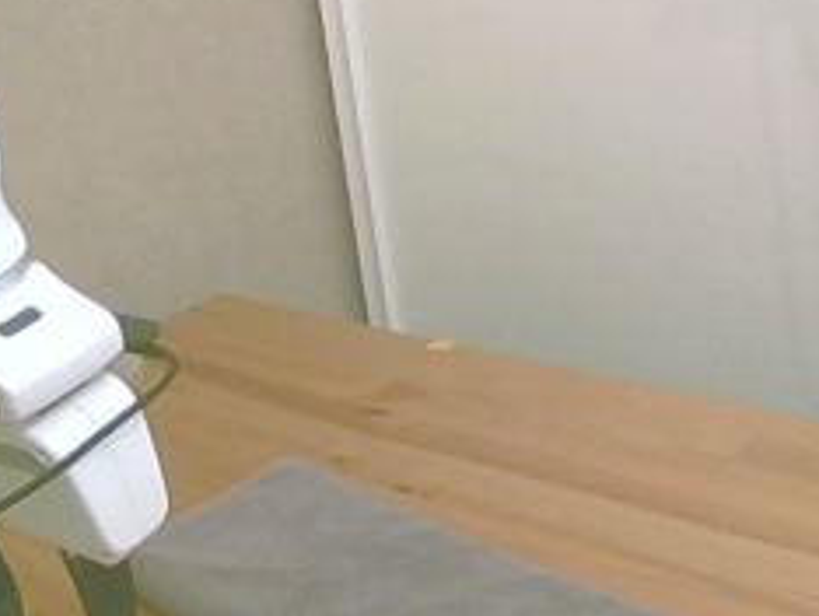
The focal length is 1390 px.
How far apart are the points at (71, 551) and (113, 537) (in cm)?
5.1
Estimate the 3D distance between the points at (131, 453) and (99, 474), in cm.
1.8
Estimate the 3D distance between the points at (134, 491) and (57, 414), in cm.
5.0
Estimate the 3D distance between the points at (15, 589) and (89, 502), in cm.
17.6
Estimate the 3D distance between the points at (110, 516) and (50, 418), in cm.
5.1
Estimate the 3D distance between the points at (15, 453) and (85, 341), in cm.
7.0
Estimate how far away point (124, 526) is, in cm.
60.4
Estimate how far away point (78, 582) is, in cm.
64.8
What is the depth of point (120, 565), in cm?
65.8
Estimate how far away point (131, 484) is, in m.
0.607
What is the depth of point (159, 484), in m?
0.620
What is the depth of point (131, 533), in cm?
60.7
